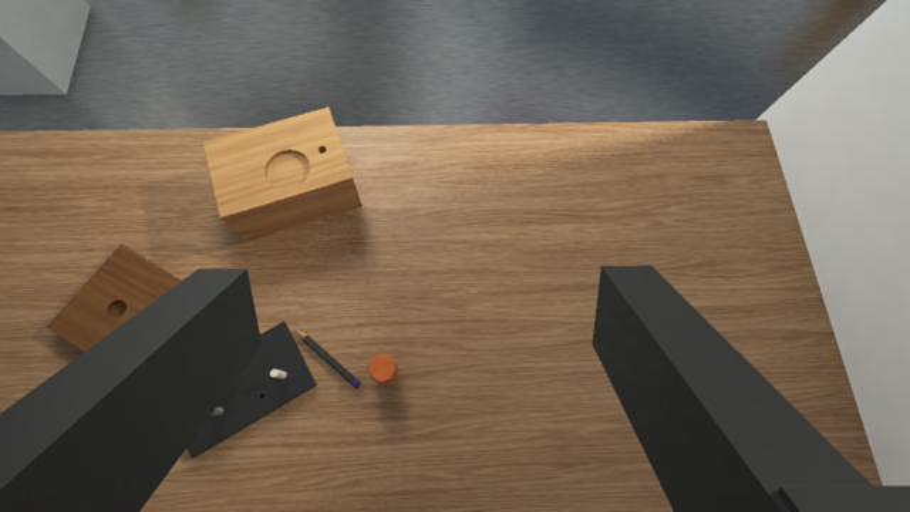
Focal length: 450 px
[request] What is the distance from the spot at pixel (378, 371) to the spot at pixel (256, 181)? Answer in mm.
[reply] about 217 mm
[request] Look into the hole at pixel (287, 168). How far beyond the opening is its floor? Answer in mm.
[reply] about 6 mm
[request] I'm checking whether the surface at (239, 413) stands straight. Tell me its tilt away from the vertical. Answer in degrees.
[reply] about 90°
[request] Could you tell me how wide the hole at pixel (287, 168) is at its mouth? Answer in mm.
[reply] about 44 mm
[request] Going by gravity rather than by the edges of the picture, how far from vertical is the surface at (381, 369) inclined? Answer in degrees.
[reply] about 90°
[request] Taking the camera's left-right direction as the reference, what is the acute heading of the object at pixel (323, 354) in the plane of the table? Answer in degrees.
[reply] about 39°
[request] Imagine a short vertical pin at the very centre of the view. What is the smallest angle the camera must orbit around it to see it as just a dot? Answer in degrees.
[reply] about 19°
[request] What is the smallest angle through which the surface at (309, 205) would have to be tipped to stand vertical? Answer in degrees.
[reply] about 0°
